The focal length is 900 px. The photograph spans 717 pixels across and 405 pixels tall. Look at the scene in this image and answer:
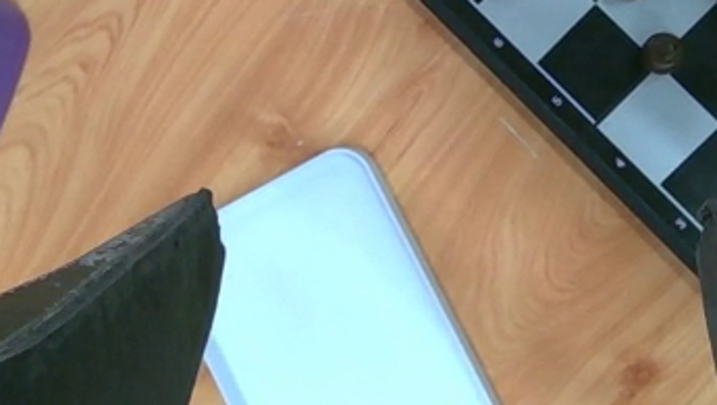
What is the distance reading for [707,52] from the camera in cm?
31.5

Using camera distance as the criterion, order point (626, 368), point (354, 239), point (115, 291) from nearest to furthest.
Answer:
1. point (115, 291)
2. point (626, 368)
3. point (354, 239)

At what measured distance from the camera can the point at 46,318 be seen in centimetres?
9.7

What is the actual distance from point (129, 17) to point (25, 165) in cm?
8.2

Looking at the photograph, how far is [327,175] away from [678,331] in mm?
153

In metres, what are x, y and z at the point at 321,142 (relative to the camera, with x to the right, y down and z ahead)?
(-0.015, -0.025, 0.378)

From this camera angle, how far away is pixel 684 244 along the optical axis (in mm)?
326

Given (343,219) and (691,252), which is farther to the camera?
(343,219)

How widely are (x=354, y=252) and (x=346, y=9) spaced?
0.10m

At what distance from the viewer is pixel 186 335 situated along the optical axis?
0.445ft

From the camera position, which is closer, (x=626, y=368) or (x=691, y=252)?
(x=691, y=252)

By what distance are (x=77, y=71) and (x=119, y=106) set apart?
2.5 cm

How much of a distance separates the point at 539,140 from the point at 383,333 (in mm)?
101

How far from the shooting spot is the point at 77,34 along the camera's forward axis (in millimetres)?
404

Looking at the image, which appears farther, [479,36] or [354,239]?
[354,239]

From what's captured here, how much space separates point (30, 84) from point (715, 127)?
0.960 feet

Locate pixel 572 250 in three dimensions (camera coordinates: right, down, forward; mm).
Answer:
(85, 19, 354)

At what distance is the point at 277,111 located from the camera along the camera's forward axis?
382 millimetres

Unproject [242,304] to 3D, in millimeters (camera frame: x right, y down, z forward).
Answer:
(-48, 42, 392)

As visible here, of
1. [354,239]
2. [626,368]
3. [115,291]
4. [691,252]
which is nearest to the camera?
[115,291]

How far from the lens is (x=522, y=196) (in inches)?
14.04

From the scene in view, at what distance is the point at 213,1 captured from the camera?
38.5 centimetres

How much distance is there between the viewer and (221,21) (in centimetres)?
38.5
